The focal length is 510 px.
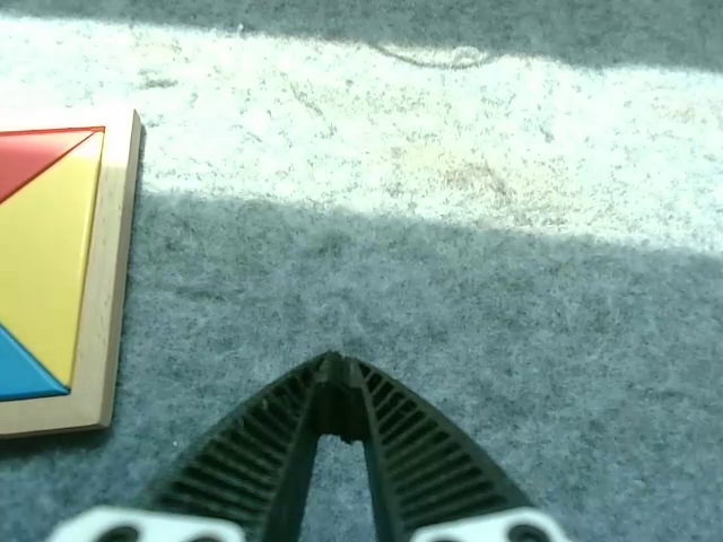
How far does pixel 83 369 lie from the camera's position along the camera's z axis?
15.3 cm

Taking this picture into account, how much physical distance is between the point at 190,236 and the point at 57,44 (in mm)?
116

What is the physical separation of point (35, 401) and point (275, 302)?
0.075 m

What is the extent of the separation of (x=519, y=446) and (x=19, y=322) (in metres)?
0.159

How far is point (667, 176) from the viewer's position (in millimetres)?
204

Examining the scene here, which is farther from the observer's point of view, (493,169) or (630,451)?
(493,169)

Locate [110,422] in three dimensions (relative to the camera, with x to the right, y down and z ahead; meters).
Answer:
(-0.080, 0.046, 0.155)

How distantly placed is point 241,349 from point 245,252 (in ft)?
0.116

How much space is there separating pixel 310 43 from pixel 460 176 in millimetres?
93

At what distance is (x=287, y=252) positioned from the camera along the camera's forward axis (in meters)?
0.181

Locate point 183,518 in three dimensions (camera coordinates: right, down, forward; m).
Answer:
(-0.028, 0.036, 0.074)

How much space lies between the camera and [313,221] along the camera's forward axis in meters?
0.187

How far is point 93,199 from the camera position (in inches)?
6.97

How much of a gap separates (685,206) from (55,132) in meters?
0.239

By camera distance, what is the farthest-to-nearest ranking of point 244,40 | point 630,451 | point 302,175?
point 244,40 > point 302,175 > point 630,451

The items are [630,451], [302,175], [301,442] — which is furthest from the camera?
[302,175]

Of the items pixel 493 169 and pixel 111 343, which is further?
pixel 493 169

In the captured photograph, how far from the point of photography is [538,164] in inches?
8.02

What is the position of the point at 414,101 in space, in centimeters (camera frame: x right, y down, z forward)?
(1.6, -7.2, 21.4)

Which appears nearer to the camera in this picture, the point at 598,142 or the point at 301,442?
the point at 301,442

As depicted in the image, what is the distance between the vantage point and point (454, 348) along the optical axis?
170 millimetres

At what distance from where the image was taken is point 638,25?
0.791 feet

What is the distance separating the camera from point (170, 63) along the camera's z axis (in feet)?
0.713
